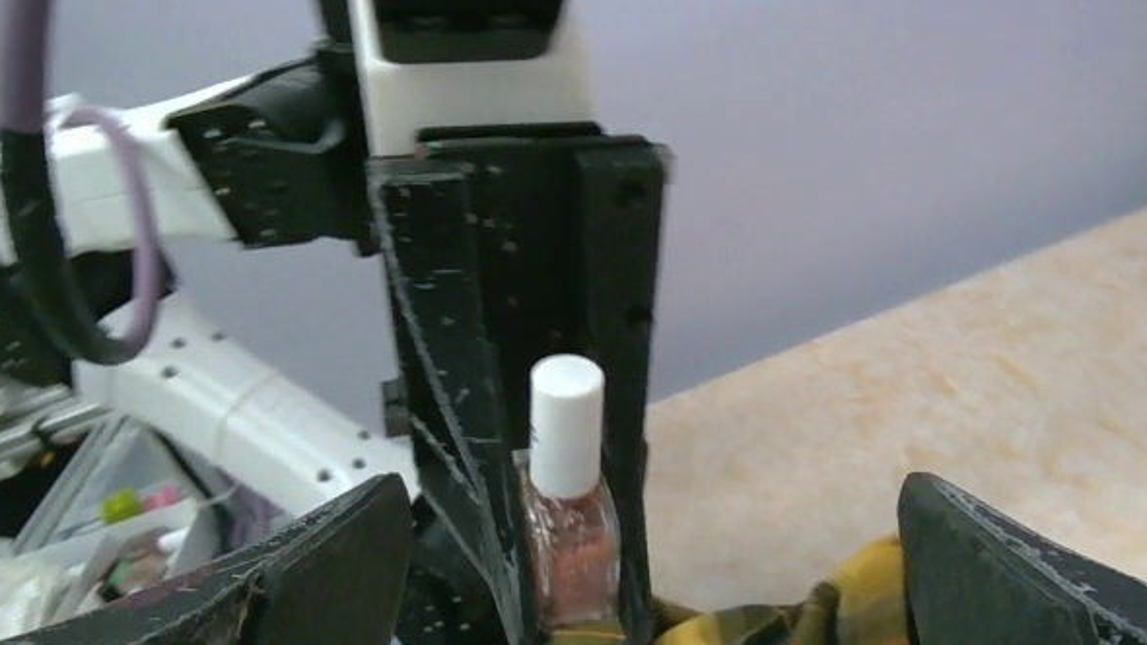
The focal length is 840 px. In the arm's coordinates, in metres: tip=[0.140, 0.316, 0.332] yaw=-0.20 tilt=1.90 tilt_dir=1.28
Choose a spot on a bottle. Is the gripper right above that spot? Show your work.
Bottle: pixel (572, 531)
Going straight down, the gripper lands: below the picture
Offset right in the picture: about -0.030 m
Offset up in the picture: about 0.034 m
Picture right, in the arm's axes = (cos(yaw), sin(yaw)) = (cos(-0.20), sin(-0.20)) = (0.980, -0.199)
Picture up, in the arm's axes = (-sin(yaw), cos(yaw)) = (0.199, 0.980)
Move = offset right * picture right + offset up * picture up = -0.030 * (0.980, -0.199) + 0.034 * (0.199, 0.980) = (-0.023, 0.039) m
Target = tip + move = (0.140, 0.316) + (-0.023, 0.039) = (0.117, 0.355) m
Distance to move = sqrt((-0.023)^2 + 0.039^2) = 0.045 m
Lined up (within 0.02 m)? 0.045 >= 0.02, so no
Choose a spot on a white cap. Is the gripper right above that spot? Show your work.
White cap: pixel (566, 379)
Going straight down, the gripper lands: below the picture
Offset right in the picture: about -0.020 m
Offset up in the picture: about 0.040 m
Picture right, in the arm's axes = (cos(yaw), sin(yaw)) = (cos(-0.20), sin(-0.20)) = (0.980, -0.199)
Picture up, in the arm's axes = (-sin(yaw), cos(yaw)) = (0.199, 0.980)
Move = offset right * picture right + offset up * picture up = -0.020 * (0.980, -0.199) + 0.040 * (0.199, 0.980) = (-0.012, 0.043) m
Target = tip + move = (0.140, 0.316) + (-0.012, 0.043) = (0.128, 0.359) m
Distance to move = sqrt((-0.012)^2 + 0.043^2) = 0.045 m
Lined up (within 0.02 m)? 0.045 >= 0.02, so no
